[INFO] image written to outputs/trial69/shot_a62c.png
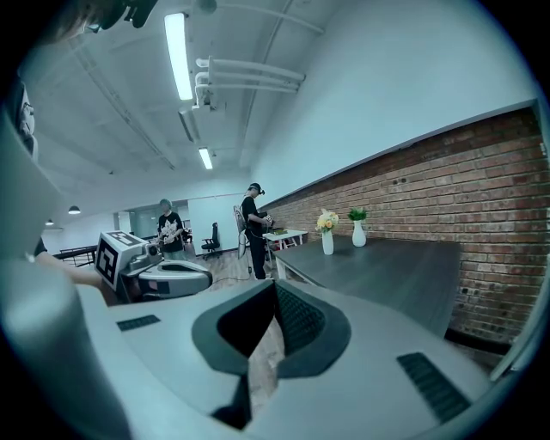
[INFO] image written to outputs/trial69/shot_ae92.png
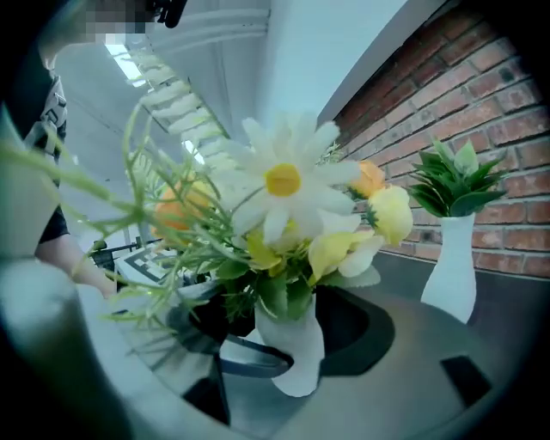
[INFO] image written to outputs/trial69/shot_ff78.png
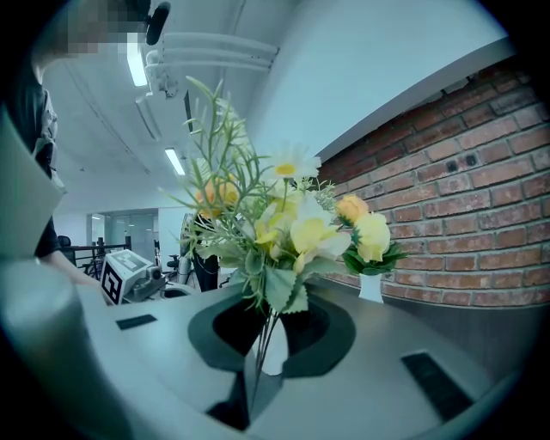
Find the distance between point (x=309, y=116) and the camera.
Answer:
Roughly 0.58 m.
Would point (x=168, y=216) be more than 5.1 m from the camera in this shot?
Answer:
No
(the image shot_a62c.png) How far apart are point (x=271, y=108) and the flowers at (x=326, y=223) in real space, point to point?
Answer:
Somewhere around 2.53 m.
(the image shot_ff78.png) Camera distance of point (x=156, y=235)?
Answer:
Somewhere near 3.44 m.
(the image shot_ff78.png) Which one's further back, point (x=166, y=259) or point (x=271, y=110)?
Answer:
Point (x=166, y=259) is farther.
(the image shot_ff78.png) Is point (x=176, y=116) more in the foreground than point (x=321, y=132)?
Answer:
No
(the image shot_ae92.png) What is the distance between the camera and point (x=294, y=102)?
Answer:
Somewhere near 0.68 m.
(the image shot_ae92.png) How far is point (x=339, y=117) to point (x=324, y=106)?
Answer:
Just about 0.15 m.
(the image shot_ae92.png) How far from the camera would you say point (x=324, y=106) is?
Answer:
Somewhere near 0.44 m.
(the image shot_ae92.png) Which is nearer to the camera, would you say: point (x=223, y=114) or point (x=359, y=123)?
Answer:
point (x=359, y=123)
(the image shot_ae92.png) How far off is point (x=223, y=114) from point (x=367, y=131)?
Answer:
Somewhere around 2.77 m.
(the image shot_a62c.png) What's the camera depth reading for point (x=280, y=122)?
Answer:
1.99 m, roughly.
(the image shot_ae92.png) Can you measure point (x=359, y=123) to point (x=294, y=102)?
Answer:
0.47 m
